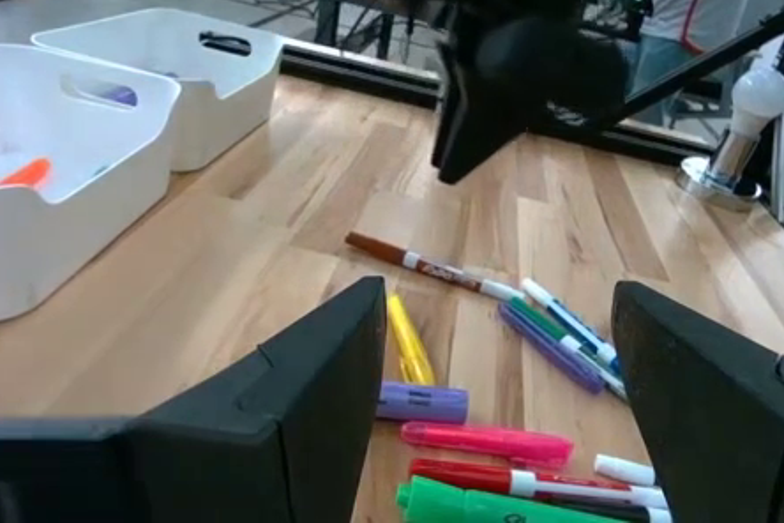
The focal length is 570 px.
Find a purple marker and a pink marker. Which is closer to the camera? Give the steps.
Purple marker: at (558, 356), depth ~ 35.6 cm
Pink marker: at (535, 449), depth ~ 28.5 cm
Depths: 28.5 < 35.6
Answer: pink marker
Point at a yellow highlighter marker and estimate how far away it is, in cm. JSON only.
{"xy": [417, 373], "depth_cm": 31.6}
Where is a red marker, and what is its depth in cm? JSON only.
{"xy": [497, 479], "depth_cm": 26.4}
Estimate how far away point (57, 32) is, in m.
0.44
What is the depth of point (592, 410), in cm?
32.8
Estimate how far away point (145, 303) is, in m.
0.33
